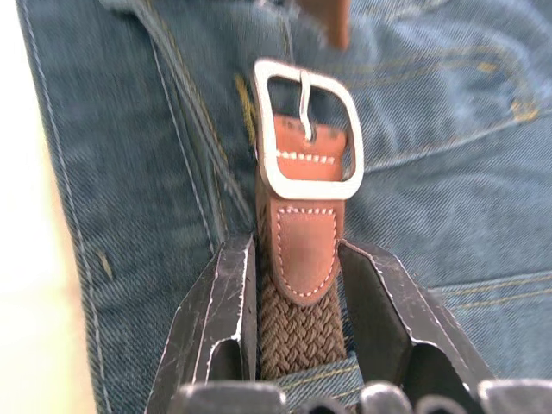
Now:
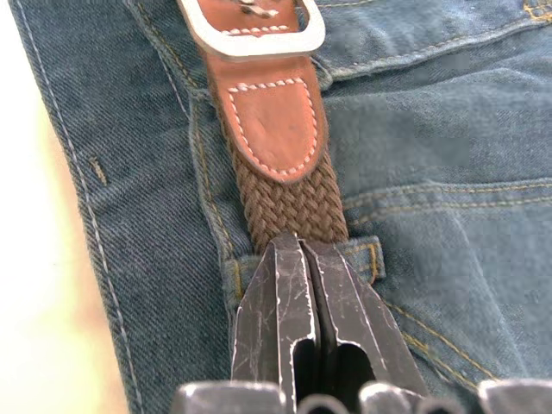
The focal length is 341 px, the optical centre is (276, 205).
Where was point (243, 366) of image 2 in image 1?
on the gripper
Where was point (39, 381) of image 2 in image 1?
out of view
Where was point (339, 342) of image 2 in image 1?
on the gripper
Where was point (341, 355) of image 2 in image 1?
on the gripper
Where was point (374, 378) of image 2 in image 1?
on the gripper
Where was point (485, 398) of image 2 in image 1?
on the gripper
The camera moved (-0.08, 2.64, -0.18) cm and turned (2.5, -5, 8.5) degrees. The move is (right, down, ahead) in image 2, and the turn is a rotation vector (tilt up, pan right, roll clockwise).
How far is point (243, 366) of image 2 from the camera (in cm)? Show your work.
Same point in image 1: it moves with the camera, so can't triangulate
Depth ≈ 5.5 cm
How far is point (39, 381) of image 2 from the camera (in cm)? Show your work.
Same point in image 1: out of view, so can't triangulate
Depth ≈ 8.6 cm
